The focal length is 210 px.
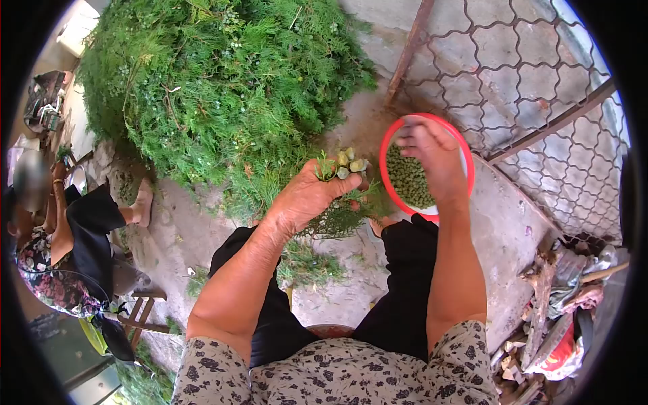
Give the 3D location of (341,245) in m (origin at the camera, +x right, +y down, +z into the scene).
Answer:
(0.078, 0.157, 0.728)

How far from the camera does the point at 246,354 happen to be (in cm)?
22.6

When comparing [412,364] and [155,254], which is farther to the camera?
[155,254]

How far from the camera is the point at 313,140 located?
2.420 feet

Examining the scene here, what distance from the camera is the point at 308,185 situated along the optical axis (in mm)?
228

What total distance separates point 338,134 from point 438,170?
54.3cm

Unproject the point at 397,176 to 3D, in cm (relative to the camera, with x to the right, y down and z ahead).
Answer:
(27.0, -8.6, 68.3)

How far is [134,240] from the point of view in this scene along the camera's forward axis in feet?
2.43

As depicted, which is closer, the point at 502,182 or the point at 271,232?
the point at 271,232

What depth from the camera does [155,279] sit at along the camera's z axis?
0.72 metres

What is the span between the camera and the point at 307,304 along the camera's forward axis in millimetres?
713

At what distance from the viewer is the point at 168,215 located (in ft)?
2.43

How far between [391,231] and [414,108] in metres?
0.54

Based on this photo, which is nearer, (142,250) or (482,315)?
(482,315)

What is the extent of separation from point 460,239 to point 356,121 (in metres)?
0.62

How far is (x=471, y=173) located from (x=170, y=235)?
4.036 feet

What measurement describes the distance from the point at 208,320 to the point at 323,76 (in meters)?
0.67

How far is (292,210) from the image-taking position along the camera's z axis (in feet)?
0.75

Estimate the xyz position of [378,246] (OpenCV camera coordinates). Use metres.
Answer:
(0.212, 0.163, 0.719)

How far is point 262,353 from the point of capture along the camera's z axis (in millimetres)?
280

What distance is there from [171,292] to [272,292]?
726 mm
